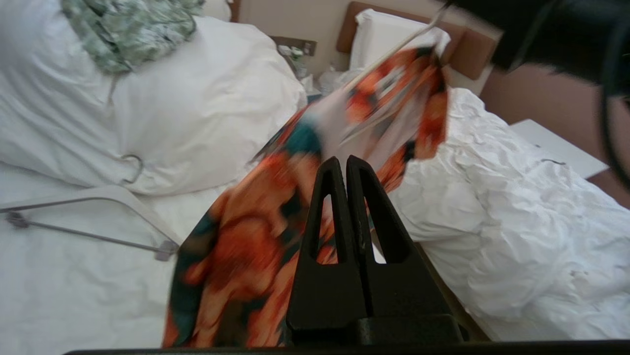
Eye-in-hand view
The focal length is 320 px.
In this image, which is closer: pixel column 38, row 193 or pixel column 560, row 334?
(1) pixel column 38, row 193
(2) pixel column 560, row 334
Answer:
(1) pixel column 38, row 193
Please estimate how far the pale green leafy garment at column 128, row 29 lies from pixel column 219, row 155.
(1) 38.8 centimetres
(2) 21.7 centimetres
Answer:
(1) 38.8 centimetres
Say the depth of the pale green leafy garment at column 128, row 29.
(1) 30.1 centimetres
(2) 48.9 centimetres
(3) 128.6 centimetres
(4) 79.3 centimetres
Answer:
(4) 79.3 centimetres
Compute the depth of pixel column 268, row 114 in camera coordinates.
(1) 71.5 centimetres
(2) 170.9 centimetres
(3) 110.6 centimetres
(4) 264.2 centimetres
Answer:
(3) 110.6 centimetres
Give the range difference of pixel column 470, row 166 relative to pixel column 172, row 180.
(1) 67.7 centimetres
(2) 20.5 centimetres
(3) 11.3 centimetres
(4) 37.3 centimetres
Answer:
(4) 37.3 centimetres
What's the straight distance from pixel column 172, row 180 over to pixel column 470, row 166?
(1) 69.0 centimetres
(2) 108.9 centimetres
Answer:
(2) 108.9 centimetres
